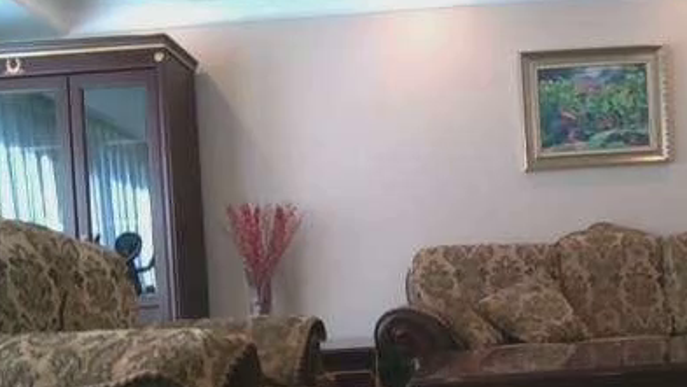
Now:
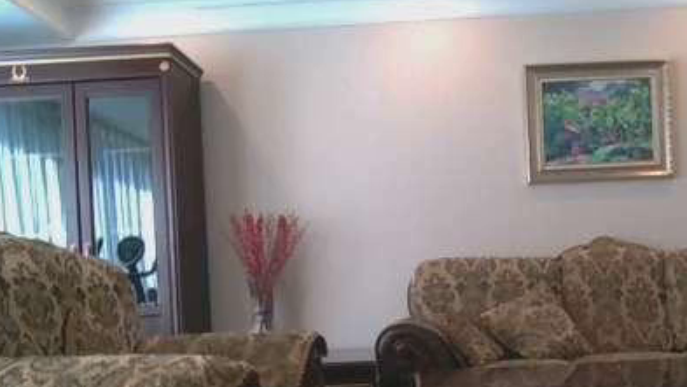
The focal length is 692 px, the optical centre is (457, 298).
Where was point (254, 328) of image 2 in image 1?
[252, 315]
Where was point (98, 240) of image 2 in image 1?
[95, 235]
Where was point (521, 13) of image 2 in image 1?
[516, 0]
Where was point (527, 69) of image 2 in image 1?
[522, 56]
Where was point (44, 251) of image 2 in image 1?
[40, 234]
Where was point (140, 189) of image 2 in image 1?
[137, 182]
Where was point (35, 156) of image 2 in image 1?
[31, 150]
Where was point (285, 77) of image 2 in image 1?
[281, 68]
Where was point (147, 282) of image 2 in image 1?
[145, 278]
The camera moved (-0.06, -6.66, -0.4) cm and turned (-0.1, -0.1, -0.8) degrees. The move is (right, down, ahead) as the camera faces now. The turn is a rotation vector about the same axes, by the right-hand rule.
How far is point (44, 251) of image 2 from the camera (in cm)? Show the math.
In image 1: (40, 234)
Lens distortion: small
Corrected for the turn = (40, 234) rotated by (0.1, 0.1, 0.8) degrees = (43, 227)
Shift in y = 227 - 251 = -24 px
Pixels from centre = 227 - 298 = -71 px
Depth = (focal length · move down - pixels from centre · move ahead) / shift = (692 · (-6.66) - (-71) · (-0.4)) / (-24) = (-4608.72 - 28.4) / (-24) = -4637.12 / (-24) = 193.2 cm
